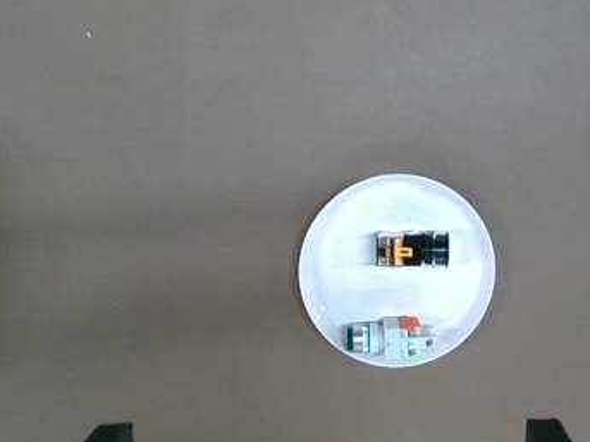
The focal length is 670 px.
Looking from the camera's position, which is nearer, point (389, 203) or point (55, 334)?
point (389, 203)

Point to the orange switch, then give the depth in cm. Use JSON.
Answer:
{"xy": [408, 250], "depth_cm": 59.5}

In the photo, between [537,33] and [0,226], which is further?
[0,226]

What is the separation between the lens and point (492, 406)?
25.61 inches

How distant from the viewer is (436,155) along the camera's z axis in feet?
2.026

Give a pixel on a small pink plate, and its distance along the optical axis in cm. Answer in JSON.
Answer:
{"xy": [338, 277], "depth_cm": 63.6}

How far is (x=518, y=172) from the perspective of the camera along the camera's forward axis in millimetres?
614

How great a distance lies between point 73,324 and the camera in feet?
2.183

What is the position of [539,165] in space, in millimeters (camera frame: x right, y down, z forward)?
(233, -52, 612)

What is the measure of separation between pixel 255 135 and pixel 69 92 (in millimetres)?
174

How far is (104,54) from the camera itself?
2.049 ft

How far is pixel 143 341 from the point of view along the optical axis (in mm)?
663

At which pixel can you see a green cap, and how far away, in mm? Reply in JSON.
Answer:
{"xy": [394, 337], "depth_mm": 619}

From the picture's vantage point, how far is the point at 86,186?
0.645 metres

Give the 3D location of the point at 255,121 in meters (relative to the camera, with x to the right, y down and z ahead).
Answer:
(-0.035, -0.093, 0.624)

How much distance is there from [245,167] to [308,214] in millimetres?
74

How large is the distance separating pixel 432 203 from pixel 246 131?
186 mm

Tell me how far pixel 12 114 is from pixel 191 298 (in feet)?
0.773

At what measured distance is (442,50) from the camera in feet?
1.975
